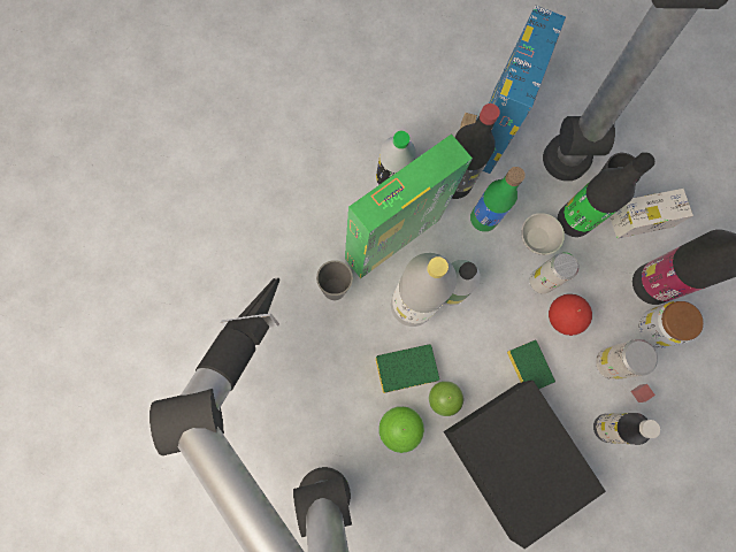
What's the depth to the sponge at (407, 368)?
A) 1774 millimetres
B) 2721 millimetres
C) 1156 millimetres
-> C
Which is at a greater distance from the camera, the can at (627, 360) or the surface at (467, 205)?
A) the can at (627, 360)
B) the surface at (467, 205)
-> B
Tell me how far into the scene the box at (524, 464) sits, measured from the camera.
A) 1068 millimetres
B) 1622 millimetres
-> A
